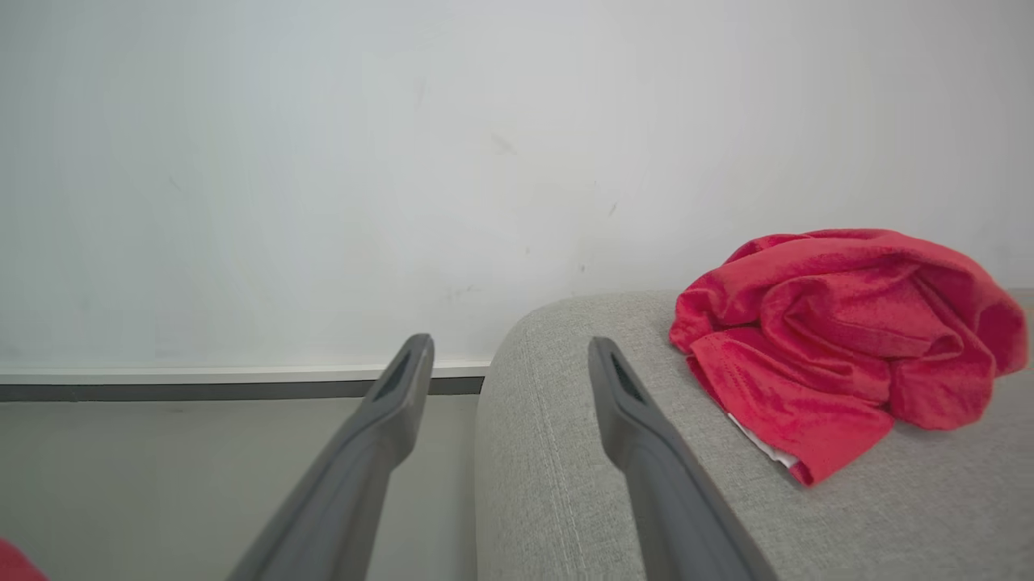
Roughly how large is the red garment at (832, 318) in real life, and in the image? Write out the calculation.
True size ≈ 15.2 cm
Edges: (754, 240), (943, 429)
Apparent size = √((943 − 754)² + (429 − 240)²) = 267 px
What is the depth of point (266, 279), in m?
0.58
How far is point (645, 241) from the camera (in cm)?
60.6
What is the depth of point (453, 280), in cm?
61.0
